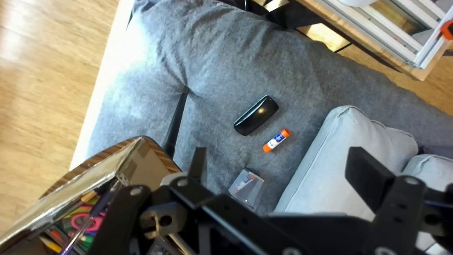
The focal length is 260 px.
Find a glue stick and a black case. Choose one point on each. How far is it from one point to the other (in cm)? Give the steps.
Glue stick: pixel (276, 140), depth: about 85.0 cm
Black case: pixel (256, 115), depth: about 81.7 cm
Difference across the image: about 10.6 cm
Depth difference = 85.0 - 81.7 = 3.3 cm
Distance = sqrt(difference across the image^2 + depth difference^2) = sqrt(10.6^2 + 3.3^2) = 11.1 cm
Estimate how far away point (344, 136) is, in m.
0.735
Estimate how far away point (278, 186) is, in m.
0.937
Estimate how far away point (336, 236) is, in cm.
8.6
